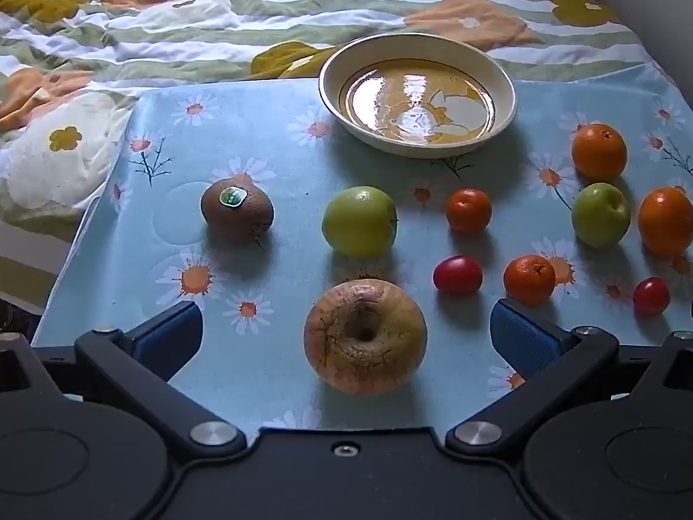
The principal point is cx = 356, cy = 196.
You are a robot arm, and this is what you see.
Determine the vector, in millimetres, from the camera's origin to the kiwi, with components along x right, y up, z backward. (-80, -10, -328)
In the camera's frame, with x right, y up, z backward, what is the (x, y, z) position of the green apple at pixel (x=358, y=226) in millimetres? (9, -16, -309)
